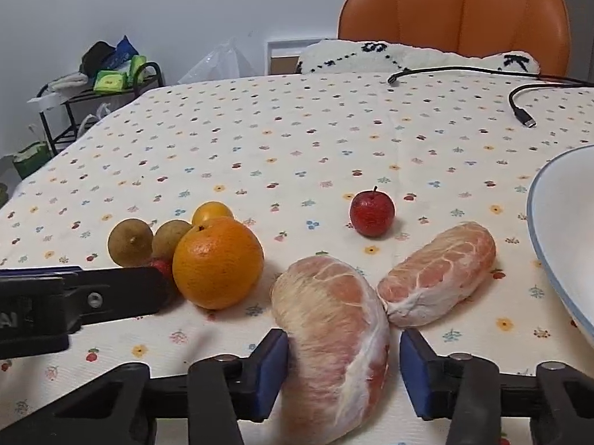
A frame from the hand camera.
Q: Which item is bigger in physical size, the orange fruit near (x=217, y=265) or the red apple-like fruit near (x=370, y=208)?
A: orange fruit
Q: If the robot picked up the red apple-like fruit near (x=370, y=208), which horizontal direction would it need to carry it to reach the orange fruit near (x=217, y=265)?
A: left
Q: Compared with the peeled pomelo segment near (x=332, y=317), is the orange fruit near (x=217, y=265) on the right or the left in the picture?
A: left
